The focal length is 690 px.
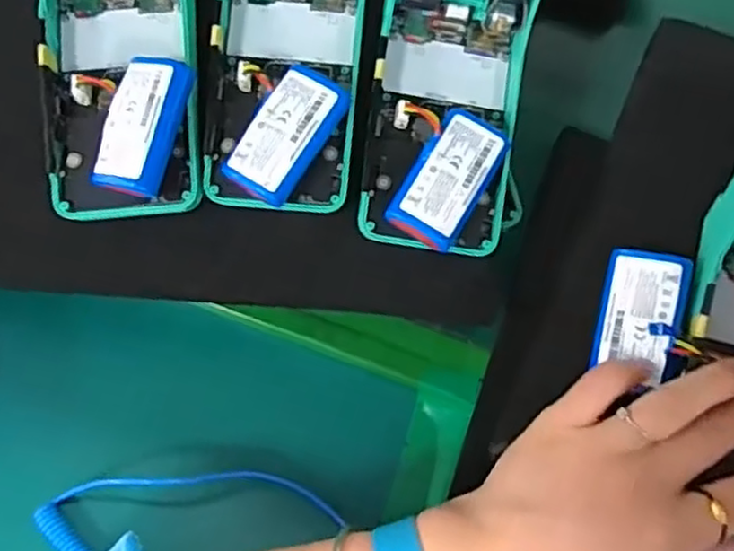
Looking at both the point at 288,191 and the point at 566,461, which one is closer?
the point at 566,461

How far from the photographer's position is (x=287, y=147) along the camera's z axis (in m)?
0.335

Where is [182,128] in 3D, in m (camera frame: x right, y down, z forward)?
(-0.094, -0.075, 0.353)

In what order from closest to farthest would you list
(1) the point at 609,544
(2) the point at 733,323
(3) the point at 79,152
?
(1) the point at 609,544 → (2) the point at 733,323 → (3) the point at 79,152

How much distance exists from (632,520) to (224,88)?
280mm

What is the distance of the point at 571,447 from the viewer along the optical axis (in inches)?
11.80

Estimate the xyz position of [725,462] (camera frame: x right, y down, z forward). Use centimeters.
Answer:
(15.1, 7.9, 29.2)

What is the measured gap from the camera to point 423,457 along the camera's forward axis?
1.290 feet

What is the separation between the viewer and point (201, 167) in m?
0.353

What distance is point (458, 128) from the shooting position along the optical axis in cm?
34.7

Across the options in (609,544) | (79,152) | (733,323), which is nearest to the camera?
(609,544)

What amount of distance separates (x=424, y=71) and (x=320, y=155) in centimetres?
7.5

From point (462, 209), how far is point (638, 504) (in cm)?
15.3

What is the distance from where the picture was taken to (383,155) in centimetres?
35.9

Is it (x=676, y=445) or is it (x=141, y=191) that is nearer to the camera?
(x=676, y=445)

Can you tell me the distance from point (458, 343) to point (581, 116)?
189 mm

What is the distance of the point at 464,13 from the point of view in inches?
14.22

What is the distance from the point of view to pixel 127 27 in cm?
37.5

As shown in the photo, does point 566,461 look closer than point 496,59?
Yes

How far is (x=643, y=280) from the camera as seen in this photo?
322 mm

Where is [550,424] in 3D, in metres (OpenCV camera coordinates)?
(0.082, 0.067, 0.311)

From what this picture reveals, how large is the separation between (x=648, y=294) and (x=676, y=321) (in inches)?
0.66

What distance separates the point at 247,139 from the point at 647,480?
0.776ft
